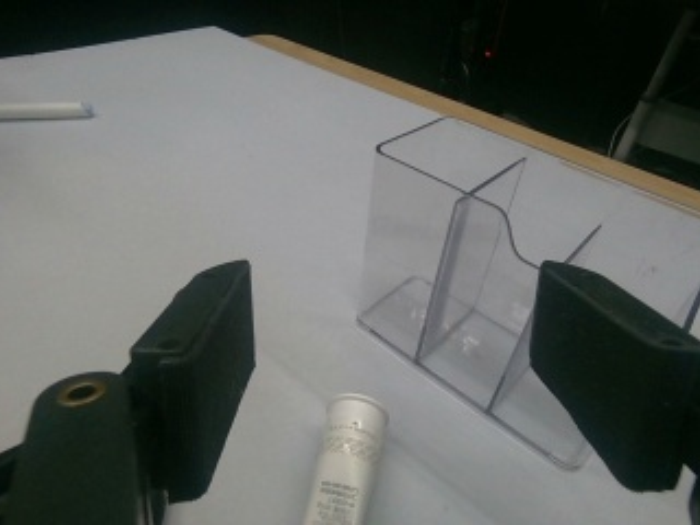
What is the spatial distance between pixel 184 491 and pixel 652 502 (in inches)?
8.02

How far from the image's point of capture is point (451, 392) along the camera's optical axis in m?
0.227

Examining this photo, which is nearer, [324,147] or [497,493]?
[497,493]

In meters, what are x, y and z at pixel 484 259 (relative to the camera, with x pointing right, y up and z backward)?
(0.051, 0.001, -0.183)

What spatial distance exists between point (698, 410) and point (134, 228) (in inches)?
11.99

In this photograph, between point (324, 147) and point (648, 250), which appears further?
point (324, 147)

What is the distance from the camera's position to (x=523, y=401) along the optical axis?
0.209 metres

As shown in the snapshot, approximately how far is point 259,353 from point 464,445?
104 mm

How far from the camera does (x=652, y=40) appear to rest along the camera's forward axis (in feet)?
5.211

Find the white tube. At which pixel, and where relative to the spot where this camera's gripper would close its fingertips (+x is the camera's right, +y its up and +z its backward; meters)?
[342, 460], offset (-0.010, -0.065, -0.059)

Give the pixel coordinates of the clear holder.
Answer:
(493, 322)

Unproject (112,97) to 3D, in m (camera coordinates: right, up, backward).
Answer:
(-0.234, 0.163, -0.462)

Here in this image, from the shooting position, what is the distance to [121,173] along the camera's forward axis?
35.4 centimetres

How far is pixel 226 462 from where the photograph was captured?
19.0cm

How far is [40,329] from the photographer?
0.762 ft

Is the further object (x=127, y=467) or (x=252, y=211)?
(x=252, y=211)

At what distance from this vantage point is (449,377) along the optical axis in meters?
0.228

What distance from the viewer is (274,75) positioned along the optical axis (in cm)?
55.6
